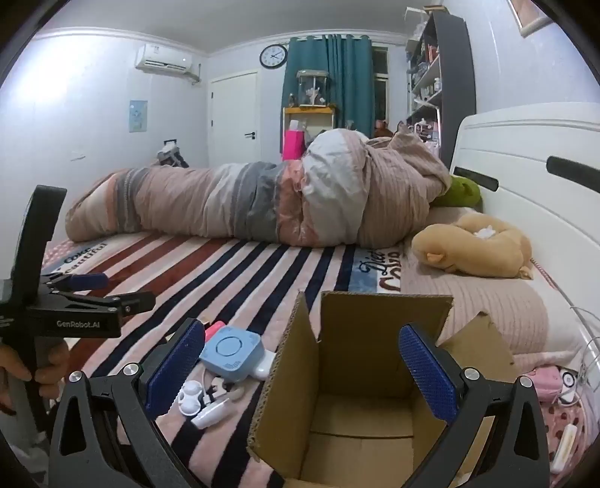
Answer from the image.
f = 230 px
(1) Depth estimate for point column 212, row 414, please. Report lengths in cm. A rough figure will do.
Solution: Its depth is about 22cm.
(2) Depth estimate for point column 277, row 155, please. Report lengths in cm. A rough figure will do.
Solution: Its depth is about 299cm.
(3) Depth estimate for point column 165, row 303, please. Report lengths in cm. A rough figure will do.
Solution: Its depth is about 44cm.
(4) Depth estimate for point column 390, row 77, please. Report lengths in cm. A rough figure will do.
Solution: Its depth is about 210cm.
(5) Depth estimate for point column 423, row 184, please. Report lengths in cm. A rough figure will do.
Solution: Its depth is about 56cm.
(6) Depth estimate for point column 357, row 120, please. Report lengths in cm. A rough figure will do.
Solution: Its depth is about 241cm.
